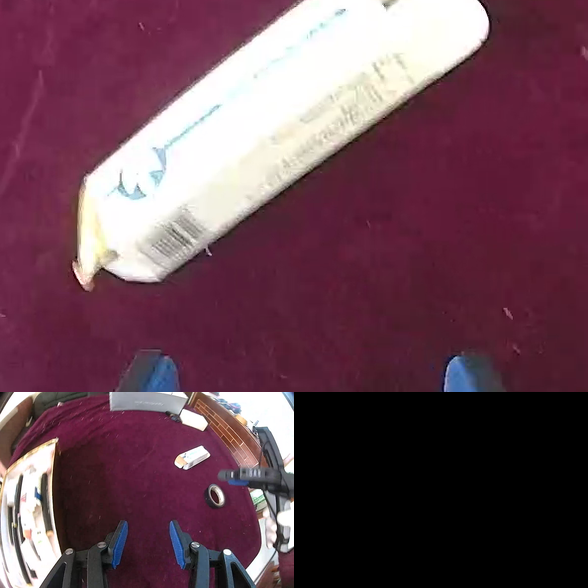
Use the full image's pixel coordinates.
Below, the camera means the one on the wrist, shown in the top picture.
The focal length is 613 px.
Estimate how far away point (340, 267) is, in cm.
17.4
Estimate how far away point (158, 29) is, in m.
0.222
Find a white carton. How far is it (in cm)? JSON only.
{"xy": [276, 129], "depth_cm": 16.2}
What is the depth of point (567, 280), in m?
0.150
